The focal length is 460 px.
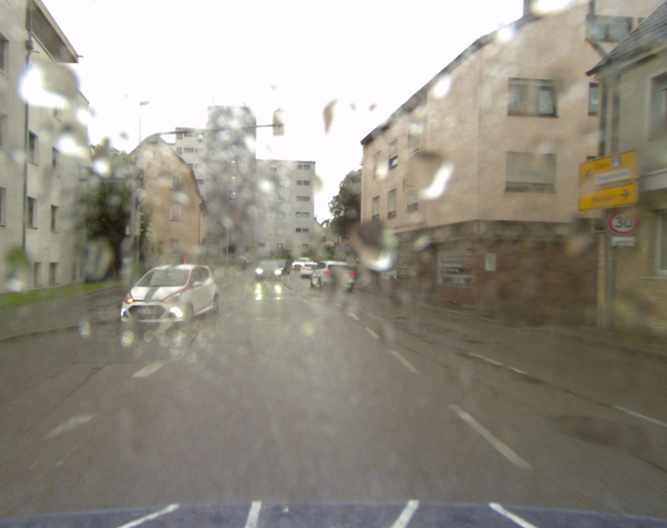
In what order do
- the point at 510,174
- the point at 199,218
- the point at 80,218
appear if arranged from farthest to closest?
the point at 199,218
the point at 80,218
the point at 510,174

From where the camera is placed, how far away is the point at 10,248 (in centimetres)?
1678

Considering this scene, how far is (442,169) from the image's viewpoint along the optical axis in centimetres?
2044

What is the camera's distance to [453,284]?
71.9 ft

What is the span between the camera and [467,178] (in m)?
18.5

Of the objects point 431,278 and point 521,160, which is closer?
point 521,160

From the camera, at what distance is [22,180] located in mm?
17748

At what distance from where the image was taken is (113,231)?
82.4 ft

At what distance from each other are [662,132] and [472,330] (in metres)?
5.90

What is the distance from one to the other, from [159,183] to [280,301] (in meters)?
26.7

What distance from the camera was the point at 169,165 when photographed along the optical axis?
129 ft

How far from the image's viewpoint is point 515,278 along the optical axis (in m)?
18.3

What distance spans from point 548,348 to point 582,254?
9.86m

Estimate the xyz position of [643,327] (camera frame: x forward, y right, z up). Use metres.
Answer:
(11.66, 6.72, -1.42)

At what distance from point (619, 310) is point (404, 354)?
638 cm

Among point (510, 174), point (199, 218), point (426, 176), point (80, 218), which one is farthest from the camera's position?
point (199, 218)

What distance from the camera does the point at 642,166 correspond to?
11.6 m

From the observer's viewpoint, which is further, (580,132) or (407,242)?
(407,242)

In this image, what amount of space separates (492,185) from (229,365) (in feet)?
44.4

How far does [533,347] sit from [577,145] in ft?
36.7

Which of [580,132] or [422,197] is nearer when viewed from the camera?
[580,132]

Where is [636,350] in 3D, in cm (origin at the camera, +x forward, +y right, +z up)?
(1015, 573, -168)

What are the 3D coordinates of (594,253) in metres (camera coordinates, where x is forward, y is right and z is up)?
(19.04, 9.35, 0.36)
